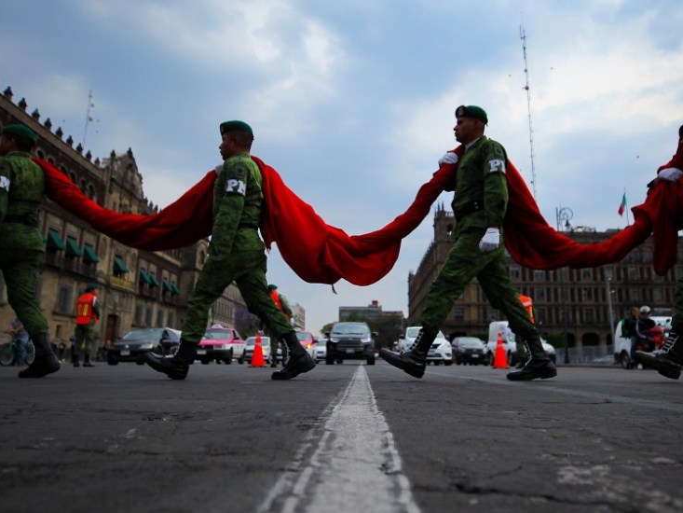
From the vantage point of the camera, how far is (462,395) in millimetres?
3196

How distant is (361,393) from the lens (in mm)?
3317

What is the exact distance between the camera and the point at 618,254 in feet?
17.0

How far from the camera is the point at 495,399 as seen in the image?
2975mm

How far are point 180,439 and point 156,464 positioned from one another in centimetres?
37

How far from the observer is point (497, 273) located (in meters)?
5.20

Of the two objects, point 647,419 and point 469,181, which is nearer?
point 647,419

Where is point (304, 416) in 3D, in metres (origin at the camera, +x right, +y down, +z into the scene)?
(-0.13, 0.58, 2.01)

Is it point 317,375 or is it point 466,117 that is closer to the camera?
point 466,117

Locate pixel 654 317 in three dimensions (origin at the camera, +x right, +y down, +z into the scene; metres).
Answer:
(10.04, 1.96, 17.73)

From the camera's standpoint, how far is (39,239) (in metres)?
5.54

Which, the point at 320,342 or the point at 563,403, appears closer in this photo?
the point at 563,403

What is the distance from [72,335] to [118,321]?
8153 millimetres

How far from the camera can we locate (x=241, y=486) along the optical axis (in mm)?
945

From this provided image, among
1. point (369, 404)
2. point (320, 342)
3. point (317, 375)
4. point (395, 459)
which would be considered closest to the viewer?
point (395, 459)

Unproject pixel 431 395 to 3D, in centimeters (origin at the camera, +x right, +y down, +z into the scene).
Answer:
(51, 79, 314)

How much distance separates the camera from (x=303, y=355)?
4975 millimetres

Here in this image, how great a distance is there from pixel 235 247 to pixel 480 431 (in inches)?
139

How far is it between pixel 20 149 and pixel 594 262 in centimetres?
572

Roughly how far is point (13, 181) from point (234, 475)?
5287mm

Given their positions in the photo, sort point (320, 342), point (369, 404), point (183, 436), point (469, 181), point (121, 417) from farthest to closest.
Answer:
point (320, 342) > point (469, 181) > point (369, 404) > point (121, 417) > point (183, 436)

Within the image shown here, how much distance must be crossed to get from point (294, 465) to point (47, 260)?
34.2 m

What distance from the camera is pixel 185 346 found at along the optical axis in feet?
16.2
